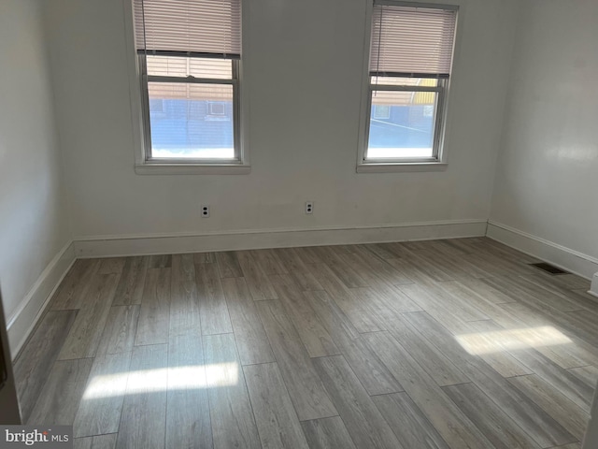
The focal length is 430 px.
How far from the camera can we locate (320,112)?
13.3 ft

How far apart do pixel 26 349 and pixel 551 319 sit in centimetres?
328

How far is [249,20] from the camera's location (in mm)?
3648

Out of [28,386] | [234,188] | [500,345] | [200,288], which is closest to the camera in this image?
[28,386]

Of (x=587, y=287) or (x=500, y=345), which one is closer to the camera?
(x=500, y=345)

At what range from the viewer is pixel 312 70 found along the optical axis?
154 inches

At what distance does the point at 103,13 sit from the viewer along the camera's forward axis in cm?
340

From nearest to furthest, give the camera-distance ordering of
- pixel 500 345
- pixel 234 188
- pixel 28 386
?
pixel 28 386 → pixel 500 345 → pixel 234 188

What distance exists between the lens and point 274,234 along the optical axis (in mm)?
4223

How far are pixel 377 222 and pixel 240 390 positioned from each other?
2.74m

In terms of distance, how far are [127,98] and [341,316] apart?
2.49 meters

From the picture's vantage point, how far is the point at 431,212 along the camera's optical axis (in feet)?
15.1

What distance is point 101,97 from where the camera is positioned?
3.56 metres

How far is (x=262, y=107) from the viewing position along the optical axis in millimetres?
3883

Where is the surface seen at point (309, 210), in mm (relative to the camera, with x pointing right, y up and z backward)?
(106, 134, -4262)

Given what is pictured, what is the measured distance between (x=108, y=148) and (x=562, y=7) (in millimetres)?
4100

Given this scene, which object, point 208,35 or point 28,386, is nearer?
point 28,386

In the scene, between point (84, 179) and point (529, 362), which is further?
point (84, 179)

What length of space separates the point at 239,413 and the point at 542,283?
278 cm

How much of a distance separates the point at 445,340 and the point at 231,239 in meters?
2.21

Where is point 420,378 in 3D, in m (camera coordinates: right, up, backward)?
(0.63, -0.80, -2.25)

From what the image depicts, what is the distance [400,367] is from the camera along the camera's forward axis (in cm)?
235

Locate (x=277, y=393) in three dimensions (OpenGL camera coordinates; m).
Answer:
(-0.11, -0.82, -2.11)
